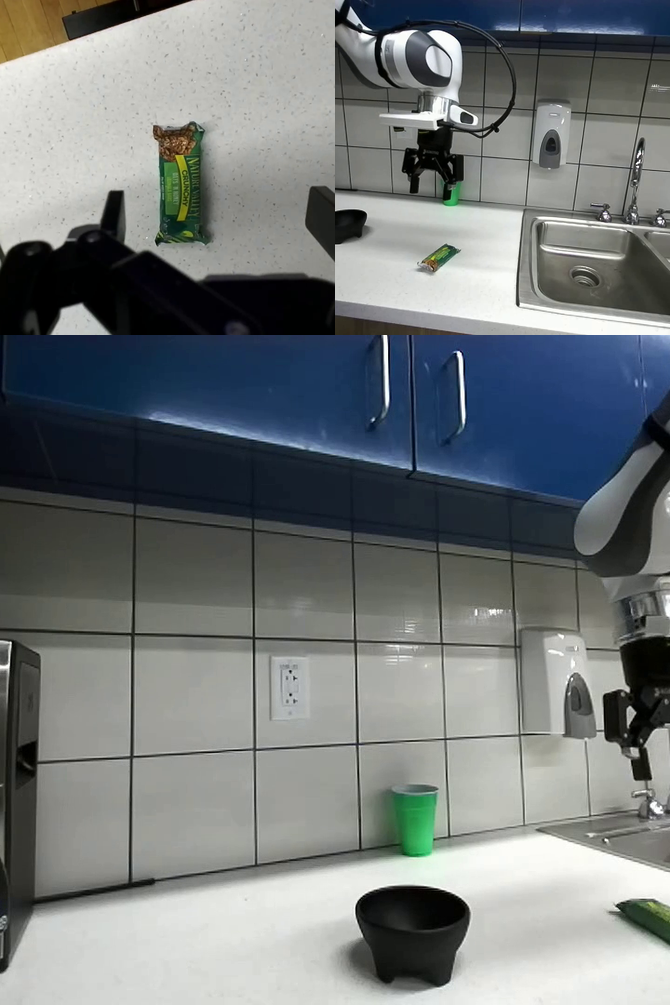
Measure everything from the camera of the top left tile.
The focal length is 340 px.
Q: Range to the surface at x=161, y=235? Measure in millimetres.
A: 348 millimetres.
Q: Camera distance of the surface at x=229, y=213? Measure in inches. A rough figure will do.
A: 14 inches.
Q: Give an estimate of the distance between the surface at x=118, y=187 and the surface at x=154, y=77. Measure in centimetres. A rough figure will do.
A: 12 centimetres.
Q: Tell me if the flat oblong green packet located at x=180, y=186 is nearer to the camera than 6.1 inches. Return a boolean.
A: False
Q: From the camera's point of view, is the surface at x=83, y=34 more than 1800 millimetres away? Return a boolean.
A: False
